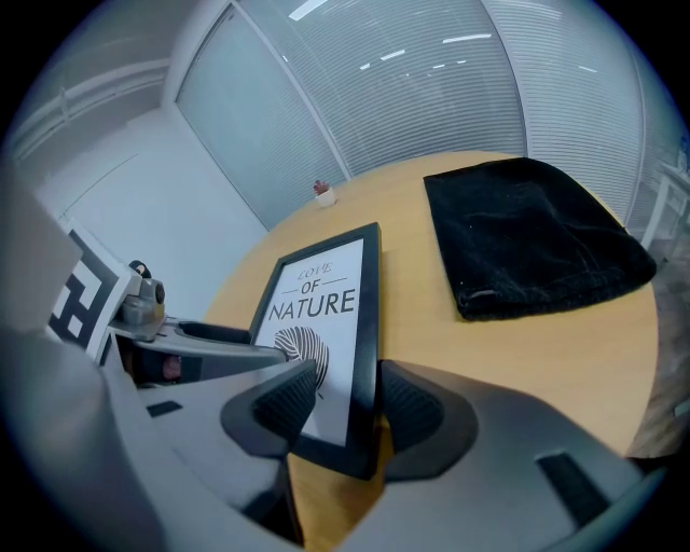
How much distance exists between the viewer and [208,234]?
1.29 m

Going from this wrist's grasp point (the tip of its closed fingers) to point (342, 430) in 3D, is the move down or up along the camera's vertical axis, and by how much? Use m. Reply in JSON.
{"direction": "down", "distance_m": 0.050}

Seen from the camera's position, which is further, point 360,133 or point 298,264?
point 360,133

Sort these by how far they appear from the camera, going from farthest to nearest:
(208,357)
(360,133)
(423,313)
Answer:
1. (360,133)
2. (423,313)
3. (208,357)

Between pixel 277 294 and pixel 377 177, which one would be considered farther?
pixel 377 177

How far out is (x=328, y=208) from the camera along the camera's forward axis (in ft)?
1.58

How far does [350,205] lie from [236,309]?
367 mm

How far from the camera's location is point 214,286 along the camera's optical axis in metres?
1.33

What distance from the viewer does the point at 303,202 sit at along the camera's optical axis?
1296 millimetres

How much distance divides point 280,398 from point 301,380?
20 millimetres

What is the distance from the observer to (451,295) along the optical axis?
0.406ft

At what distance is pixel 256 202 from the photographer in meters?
1.48

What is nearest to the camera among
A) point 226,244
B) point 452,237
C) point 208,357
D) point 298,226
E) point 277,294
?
point 208,357

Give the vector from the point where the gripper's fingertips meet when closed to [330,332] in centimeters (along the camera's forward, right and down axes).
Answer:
(2.1, -0.5, -1.0)

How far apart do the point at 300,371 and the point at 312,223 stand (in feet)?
1.36

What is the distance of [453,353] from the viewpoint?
94 mm

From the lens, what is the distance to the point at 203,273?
1259mm

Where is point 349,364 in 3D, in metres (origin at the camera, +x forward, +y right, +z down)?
(0.109, 0.003, 0.062)

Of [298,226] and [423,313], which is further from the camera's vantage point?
[298,226]

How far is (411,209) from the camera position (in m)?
0.26

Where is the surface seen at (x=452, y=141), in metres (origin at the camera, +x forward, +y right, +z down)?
(0.634, 0.580, -0.749)

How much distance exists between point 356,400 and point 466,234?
18.0cm

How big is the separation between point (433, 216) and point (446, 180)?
13.9cm

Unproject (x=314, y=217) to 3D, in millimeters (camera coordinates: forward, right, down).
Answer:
(480, -97, -191)

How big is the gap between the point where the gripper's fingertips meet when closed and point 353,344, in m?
0.02

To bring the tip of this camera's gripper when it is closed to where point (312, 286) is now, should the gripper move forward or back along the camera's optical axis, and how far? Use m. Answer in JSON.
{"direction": "forward", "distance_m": 0.052}

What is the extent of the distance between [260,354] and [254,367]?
0.40 inches
